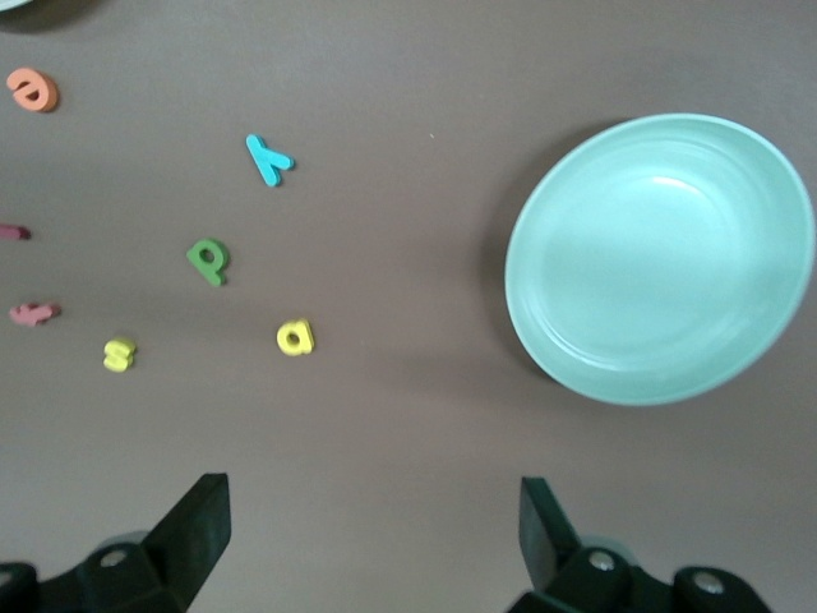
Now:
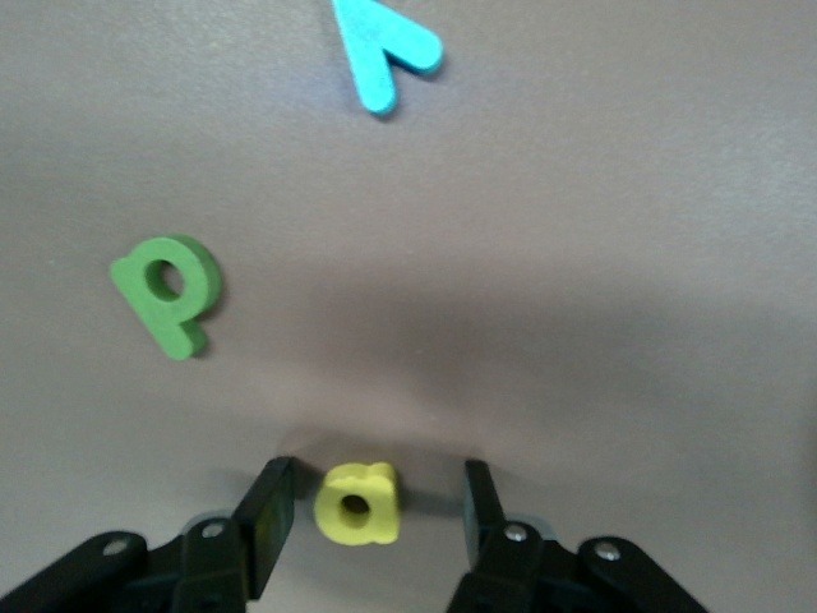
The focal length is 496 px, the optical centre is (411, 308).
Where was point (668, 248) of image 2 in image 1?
[392, 220]
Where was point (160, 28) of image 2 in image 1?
[191, 164]
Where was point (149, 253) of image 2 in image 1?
[200, 246]
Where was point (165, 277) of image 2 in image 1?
[206, 255]
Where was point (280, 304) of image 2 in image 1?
[251, 259]
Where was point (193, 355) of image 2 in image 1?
[221, 284]
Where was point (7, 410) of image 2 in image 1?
[153, 315]
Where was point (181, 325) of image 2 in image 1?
[216, 272]
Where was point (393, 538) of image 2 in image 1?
[310, 350]
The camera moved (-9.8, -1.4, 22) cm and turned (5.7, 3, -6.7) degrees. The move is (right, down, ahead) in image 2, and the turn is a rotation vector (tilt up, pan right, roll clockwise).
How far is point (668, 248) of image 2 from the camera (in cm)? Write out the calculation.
Match in image 1: (392, 220)
Lens distortion: small
Corrected for the turn = (392, 220) rotated by (-5.7, -3, 6.7) degrees = (374, 267)
Shift in x = 374 - 668 = -294 px
Pixels from centre = 374 - 411 = -37 px
Depth = (focal length * move right - pixels from centre * move ahead) / shift = (496 * (-9.8) - (-37) * 22) / (-294) = (-4860.8 - (-814)) / (-294) = -4046.8 / (-294) = 13.8 cm
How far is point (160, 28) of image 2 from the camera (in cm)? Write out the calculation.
Match in image 1: (191, 164)
Lens distortion: small
Corrected for the turn = (191, 164) rotated by (-5.7, -3, 6.7) degrees = (181, 187)
Shift in y = 187 - 28 = 159 px
Pixels from centre = 187 - 308 = -121 px
Depth = (focal length * move down - pixels from centre * move ahead) / shift = (496 * (-1.4) - (-121) * 22) / 159 = (-694.4 - (-2662)) / 159 = 1967.6 / 159 = 12.4 cm
